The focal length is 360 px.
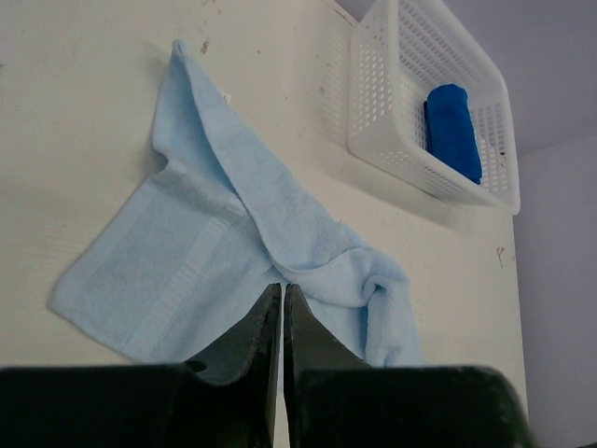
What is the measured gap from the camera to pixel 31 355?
9.02 inches

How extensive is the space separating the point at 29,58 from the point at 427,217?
1.729 ft

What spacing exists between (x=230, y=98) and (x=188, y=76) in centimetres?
6.0

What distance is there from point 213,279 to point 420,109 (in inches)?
18.75

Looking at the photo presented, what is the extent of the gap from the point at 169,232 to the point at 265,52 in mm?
239

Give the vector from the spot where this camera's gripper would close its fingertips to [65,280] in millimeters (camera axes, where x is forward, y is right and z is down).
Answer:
(99, -156, 12)

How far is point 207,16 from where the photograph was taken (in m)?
0.36

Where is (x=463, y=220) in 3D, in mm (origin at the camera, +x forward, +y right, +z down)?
(671, 294, -12)

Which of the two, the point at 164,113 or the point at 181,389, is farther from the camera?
the point at 164,113

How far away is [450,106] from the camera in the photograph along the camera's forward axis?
0.58m

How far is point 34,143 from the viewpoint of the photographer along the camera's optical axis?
0.817 feet

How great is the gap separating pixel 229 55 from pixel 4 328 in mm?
303

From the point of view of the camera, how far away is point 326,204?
0.44 meters

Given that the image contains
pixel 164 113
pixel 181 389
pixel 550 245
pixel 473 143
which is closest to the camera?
pixel 181 389

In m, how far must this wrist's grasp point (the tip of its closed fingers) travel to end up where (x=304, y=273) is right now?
0.22

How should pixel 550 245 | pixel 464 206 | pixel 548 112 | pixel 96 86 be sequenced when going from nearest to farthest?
pixel 96 86 < pixel 464 206 < pixel 548 112 < pixel 550 245

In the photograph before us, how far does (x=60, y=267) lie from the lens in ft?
0.81

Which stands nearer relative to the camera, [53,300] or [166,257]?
[53,300]

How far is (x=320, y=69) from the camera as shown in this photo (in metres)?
0.47

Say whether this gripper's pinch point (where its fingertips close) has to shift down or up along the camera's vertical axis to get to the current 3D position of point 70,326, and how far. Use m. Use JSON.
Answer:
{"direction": "down", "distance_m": 0.043}

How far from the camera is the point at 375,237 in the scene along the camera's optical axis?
0.49 m

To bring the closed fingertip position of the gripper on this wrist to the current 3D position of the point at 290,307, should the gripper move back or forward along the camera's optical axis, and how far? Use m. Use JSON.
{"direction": "back", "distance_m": 0.037}

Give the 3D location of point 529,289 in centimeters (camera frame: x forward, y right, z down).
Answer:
(83.6, 52.2, 14.6)

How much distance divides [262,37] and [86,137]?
0.766 feet

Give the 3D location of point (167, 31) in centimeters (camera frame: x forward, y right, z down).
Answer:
(33.1, -12.6, -18.0)

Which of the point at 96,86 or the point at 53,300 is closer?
the point at 53,300

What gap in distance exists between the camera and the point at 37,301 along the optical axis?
0.774 feet
